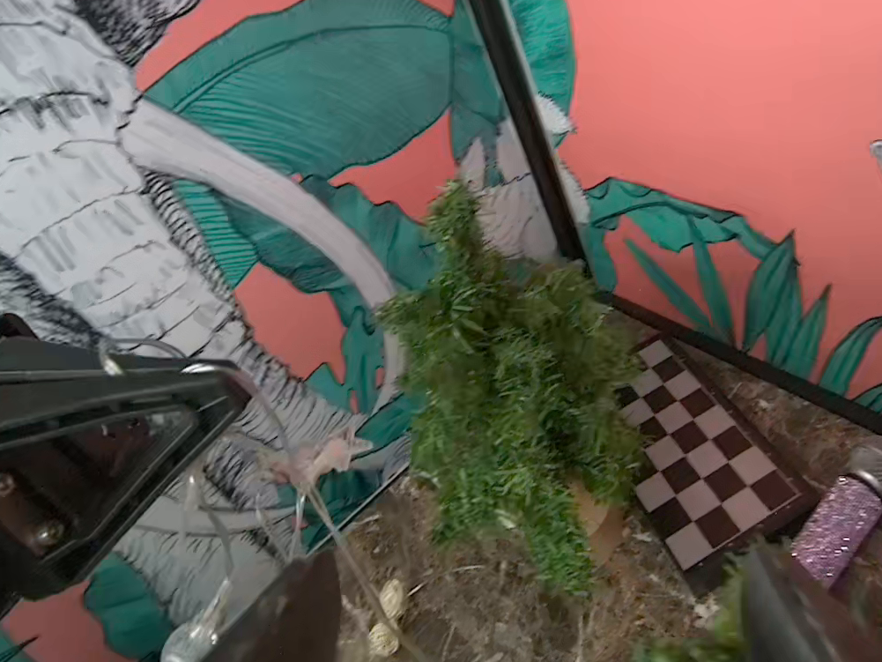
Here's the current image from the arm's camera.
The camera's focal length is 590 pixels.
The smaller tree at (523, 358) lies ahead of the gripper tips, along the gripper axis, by 11.8 in.
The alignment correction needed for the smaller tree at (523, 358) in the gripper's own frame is 0.3 in to the left and 7.0 in down.
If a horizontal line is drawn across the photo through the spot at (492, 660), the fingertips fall above it.
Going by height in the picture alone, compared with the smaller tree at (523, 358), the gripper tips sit lower.
